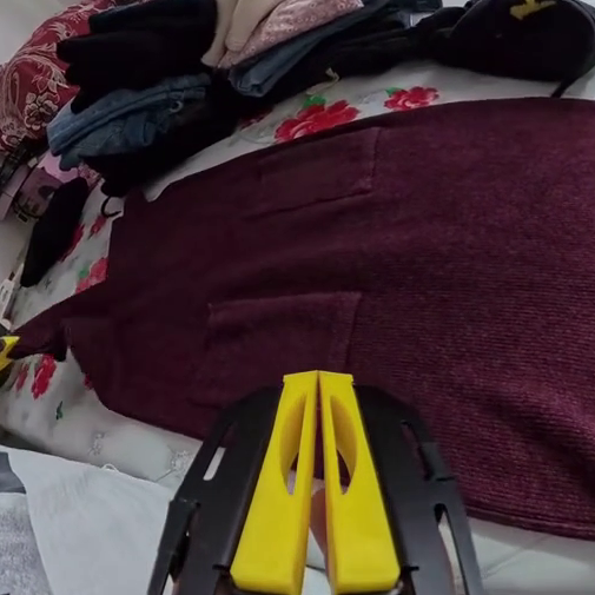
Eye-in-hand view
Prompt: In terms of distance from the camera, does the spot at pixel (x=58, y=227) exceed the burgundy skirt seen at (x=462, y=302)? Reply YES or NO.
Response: YES

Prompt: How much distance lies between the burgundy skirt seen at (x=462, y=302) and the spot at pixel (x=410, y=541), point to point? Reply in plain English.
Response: Roughly 0.241m in a straight line.

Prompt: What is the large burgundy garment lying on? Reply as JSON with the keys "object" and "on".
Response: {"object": "burgundy garment", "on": "floral sheet"}

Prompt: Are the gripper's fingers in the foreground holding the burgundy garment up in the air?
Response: No, it is lying flat.

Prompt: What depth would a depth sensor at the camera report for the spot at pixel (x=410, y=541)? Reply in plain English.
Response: About 0.053m from the camera.

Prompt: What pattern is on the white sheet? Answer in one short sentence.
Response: The white sheet has a pattern of red flowers with some green leaves.

